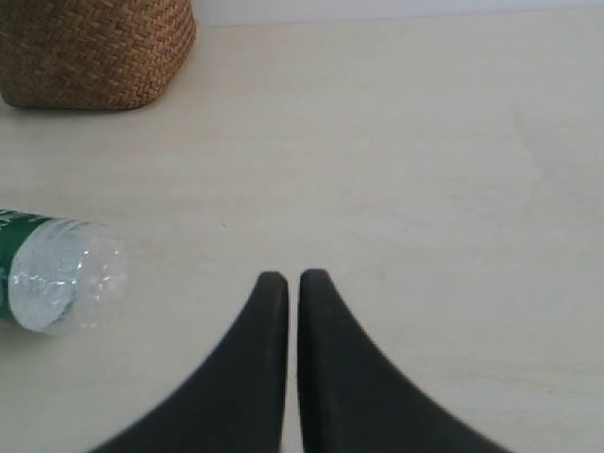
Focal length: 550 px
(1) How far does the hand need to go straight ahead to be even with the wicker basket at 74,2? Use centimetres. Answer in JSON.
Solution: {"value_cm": 37.3}
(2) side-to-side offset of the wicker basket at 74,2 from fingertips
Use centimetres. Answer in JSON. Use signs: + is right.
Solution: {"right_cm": -17.6}
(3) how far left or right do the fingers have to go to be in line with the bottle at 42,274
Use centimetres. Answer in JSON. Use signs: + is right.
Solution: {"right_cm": -12.9}
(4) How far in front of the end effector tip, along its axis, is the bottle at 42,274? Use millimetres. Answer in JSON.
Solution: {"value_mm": 150}
